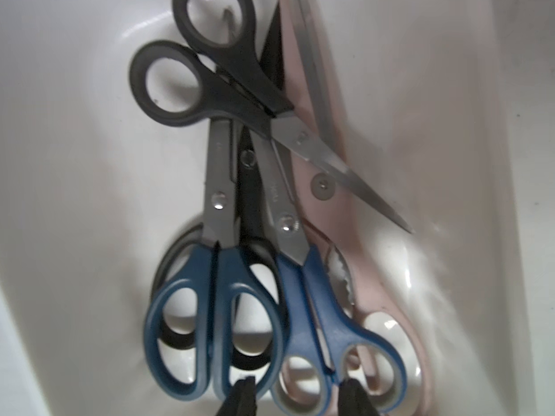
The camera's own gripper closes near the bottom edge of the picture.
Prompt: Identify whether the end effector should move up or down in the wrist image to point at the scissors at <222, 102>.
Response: Camera frame says up.

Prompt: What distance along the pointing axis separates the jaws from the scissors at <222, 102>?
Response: Estimated 69 millimetres.

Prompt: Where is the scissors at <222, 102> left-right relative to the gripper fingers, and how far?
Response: 29 millimetres left.

